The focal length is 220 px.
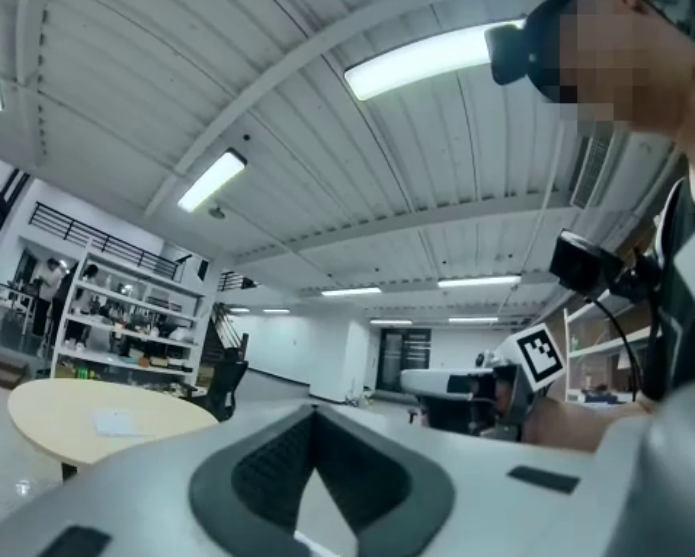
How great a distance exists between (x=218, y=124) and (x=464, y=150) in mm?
2026

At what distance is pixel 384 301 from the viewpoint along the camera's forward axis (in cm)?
581.1

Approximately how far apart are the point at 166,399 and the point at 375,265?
356.8cm

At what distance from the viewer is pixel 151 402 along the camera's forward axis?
2.737ft

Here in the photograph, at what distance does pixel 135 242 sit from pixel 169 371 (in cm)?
690.1

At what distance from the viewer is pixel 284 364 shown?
5.643 m

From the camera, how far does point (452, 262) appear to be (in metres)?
3.575

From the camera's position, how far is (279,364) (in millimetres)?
5678

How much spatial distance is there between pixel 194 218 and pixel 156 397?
115.56 inches

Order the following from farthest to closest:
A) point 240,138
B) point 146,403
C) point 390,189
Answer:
1. point 390,189
2. point 240,138
3. point 146,403

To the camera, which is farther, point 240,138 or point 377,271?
point 377,271

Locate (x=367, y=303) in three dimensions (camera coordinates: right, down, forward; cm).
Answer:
(54.2, 67.0, 598.5)

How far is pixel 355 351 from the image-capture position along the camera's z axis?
5.548 meters

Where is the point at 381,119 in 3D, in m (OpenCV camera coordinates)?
(0.296, -1.256, 1.571)

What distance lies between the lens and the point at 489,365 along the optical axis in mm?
239

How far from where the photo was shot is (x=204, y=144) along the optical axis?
1540 millimetres

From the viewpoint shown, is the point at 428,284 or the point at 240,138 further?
the point at 428,284
